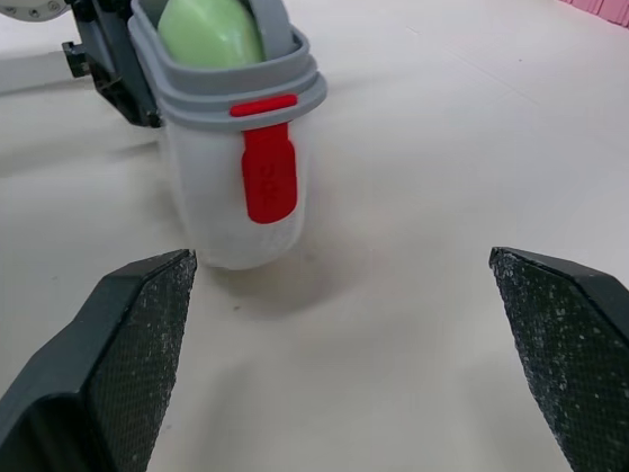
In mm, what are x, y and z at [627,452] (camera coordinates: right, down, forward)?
(44, 31, 63)

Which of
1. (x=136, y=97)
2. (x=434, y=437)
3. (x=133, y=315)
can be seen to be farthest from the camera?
(x=136, y=97)

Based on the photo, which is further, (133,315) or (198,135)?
(198,135)

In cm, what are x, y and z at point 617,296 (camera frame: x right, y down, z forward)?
(4.9, 1.0, 7.2)

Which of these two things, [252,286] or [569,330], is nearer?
[569,330]

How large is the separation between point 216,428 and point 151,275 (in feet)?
0.208

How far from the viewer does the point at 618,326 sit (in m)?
0.066

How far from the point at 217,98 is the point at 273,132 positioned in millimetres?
17

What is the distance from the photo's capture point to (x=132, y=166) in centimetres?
21.2

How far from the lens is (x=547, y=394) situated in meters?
0.082

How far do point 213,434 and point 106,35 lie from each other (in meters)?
0.149

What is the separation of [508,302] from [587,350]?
0.093ft

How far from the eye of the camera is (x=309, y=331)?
0.486ft

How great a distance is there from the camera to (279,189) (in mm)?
131

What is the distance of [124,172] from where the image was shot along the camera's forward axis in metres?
0.208

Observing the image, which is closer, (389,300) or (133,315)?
(133,315)

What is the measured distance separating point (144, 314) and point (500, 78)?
11.35 inches

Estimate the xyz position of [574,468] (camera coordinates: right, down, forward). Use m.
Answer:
(0.045, 0.040, 0.076)

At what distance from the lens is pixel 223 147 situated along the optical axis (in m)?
0.120

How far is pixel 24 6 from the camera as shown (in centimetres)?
23.0

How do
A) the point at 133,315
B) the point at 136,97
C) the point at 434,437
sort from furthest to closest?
the point at 136,97 > the point at 434,437 > the point at 133,315

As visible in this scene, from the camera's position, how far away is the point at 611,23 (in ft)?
1.215
